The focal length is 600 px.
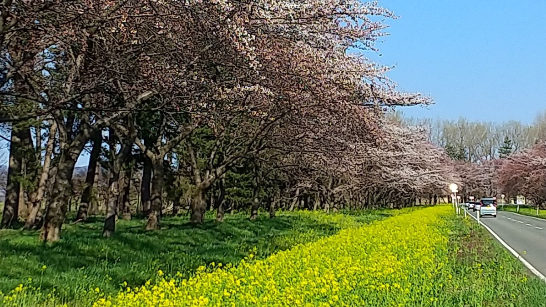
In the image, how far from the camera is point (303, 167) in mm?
24828

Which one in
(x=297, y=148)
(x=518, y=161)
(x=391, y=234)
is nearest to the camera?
(x=391, y=234)

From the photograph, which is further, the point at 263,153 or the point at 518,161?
the point at 518,161

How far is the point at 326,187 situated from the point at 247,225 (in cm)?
1889

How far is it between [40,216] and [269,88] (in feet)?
35.4

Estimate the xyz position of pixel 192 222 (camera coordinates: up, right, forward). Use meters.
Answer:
(-2.45, -2.88, 21.33)

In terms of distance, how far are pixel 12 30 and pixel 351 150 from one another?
1477cm

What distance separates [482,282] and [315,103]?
6.55m

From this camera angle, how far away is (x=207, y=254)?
45.4 feet

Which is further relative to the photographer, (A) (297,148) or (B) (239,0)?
(A) (297,148)

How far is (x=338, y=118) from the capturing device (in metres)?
16.0

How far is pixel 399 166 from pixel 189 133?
3012 centimetres

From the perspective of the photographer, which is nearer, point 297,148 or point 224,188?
point 297,148

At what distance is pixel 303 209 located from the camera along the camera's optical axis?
48.9 meters

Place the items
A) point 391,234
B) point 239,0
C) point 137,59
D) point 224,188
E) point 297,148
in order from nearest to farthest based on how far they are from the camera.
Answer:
1. point 239,0
2. point 137,59
3. point 391,234
4. point 297,148
5. point 224,188

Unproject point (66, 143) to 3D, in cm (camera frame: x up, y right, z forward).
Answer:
(25, -502, 1452)

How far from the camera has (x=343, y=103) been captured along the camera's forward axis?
46.2ft

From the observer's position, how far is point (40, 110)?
10586 mm

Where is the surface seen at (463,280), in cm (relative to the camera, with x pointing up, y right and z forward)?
(-183, 275, 860)

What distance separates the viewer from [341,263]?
954cm

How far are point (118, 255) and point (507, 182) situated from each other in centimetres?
6821

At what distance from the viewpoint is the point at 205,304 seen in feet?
19.7

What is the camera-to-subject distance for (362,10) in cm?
1135
